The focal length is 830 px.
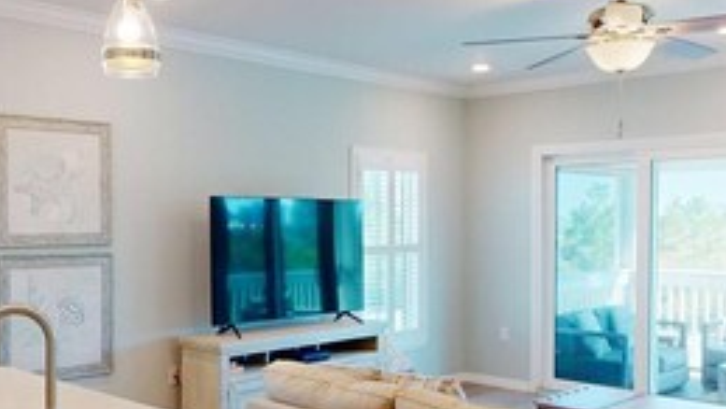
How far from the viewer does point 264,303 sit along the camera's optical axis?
219 inches

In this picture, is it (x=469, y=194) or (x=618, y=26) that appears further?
(x=469, y=194)

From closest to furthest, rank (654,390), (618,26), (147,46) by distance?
(147,46)
(618,26)
(654,390)

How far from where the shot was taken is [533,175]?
7303 mm

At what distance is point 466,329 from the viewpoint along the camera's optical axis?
7752 mm

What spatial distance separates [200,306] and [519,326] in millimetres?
3134

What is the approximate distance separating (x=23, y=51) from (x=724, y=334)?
526 cm

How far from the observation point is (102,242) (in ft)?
15.9

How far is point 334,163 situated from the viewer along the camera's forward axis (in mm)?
6435

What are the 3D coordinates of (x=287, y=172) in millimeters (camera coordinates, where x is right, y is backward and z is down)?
(-569, -6053, -227)

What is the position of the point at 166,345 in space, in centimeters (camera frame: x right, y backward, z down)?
(-127, -521, 91)

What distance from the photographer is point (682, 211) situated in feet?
21.8

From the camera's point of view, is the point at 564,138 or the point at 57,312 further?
the point at 564,138

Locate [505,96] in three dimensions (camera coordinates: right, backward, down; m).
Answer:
(1.22, -7.52, -0.93)

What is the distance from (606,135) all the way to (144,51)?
528 cm

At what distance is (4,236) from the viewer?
4.38 metres

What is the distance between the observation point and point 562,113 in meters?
7.17

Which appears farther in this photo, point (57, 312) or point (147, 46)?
point (57, 312)

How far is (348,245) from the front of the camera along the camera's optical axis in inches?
244

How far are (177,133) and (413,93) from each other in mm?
2535

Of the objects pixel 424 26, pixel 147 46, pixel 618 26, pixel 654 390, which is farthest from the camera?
pixel 654 390

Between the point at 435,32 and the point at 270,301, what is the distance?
6.77 ft

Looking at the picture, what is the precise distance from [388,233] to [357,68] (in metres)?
1.36
